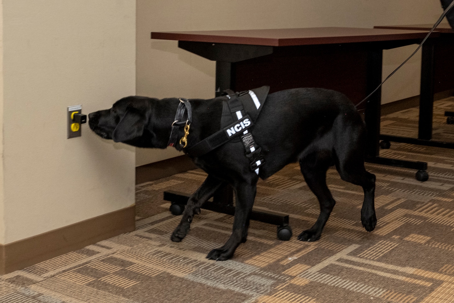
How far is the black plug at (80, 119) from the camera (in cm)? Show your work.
Opposite edges: (72, 118), (86, 118)
True span ≈ 5.6 cm
Span in the image = 86 − 72 = 14 px
Focal length ≈ 560 px
Distance from the camera = focal length × true span / span in the image = 560 × 5.6 / 14 = 224.0 cm
